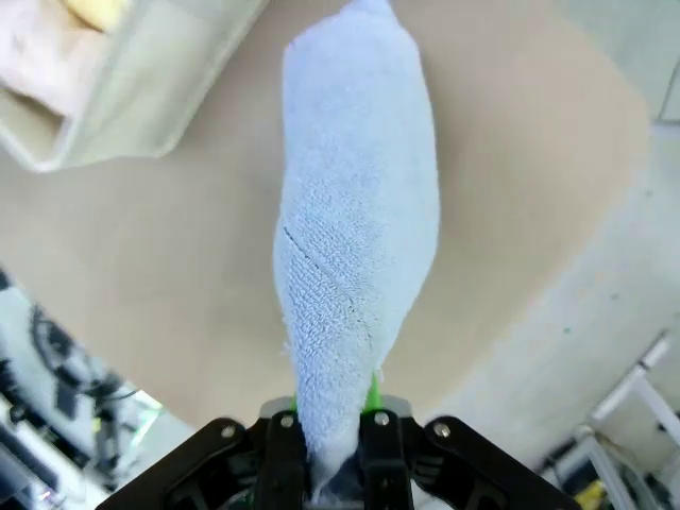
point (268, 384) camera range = 40 cm
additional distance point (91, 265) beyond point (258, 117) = 7 cm
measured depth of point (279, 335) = 37 cm
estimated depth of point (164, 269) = 36 cm
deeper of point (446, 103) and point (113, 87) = Point (446, 103)
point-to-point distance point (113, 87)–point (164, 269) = 21 cm
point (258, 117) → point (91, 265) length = 26 cm
